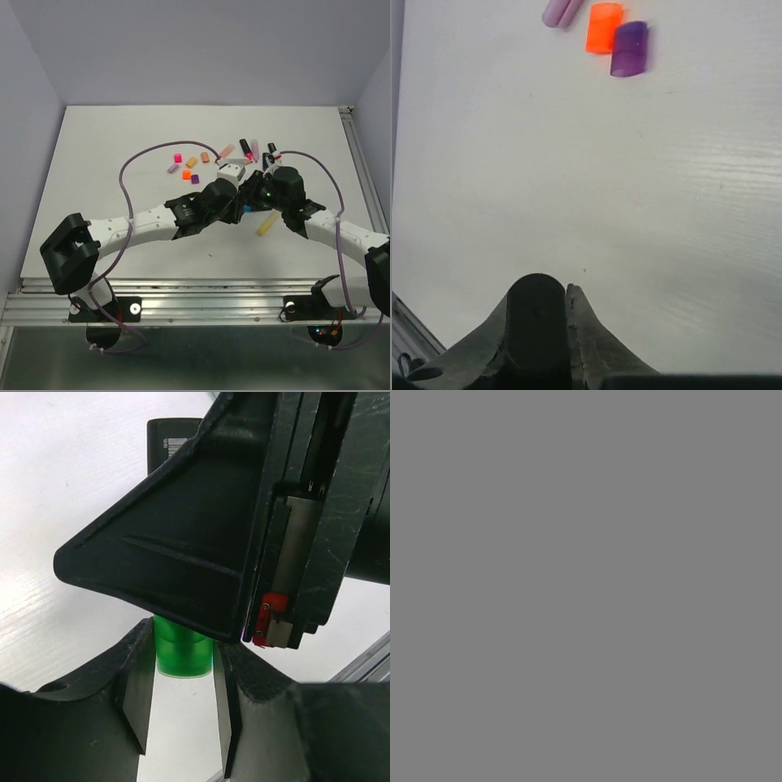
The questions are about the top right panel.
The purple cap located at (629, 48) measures 2.4 cm across.
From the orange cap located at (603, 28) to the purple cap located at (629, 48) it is 3.6 cm.
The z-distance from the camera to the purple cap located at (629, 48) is 26.9 cm.
